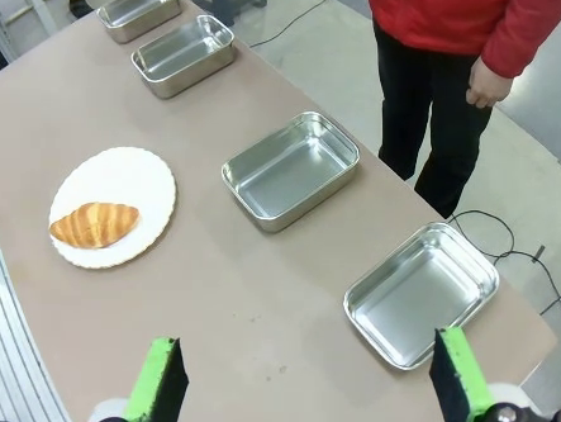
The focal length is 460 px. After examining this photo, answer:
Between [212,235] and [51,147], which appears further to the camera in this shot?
[51,147]

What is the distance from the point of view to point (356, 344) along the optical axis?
565 millimetres

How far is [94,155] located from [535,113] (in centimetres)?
184.8

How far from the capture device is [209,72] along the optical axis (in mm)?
833

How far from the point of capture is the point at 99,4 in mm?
2572

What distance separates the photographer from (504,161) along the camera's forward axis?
5.624 ft

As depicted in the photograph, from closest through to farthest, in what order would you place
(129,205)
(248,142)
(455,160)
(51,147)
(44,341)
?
(44,341) → (129,205) → (248,142) → (51,147) → (455,160)

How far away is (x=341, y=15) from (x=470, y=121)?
1518 millimetres

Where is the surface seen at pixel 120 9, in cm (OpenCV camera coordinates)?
(-38.0, -48.0, 97.5)

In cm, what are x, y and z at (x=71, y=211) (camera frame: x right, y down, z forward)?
(-34.7, -0.1, 70.8)

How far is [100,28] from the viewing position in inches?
38.90

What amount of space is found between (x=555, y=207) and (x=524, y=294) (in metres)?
0.411

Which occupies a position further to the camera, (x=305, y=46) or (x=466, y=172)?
(x=305, y=46)

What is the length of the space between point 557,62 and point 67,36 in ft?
7.250

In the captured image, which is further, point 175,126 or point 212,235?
point 175,126

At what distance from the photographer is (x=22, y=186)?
2.511 feet

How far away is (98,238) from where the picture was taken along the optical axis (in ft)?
2.129

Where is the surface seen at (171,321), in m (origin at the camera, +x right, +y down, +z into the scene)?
(-0.150, 0.151, 0.607)

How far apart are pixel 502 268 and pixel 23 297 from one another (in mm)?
1472

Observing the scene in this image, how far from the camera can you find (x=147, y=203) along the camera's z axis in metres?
0.701

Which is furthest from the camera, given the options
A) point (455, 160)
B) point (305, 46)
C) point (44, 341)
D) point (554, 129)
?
point (305, 46)

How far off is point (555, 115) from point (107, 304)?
1997 millimetres

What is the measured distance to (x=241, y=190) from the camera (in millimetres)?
695
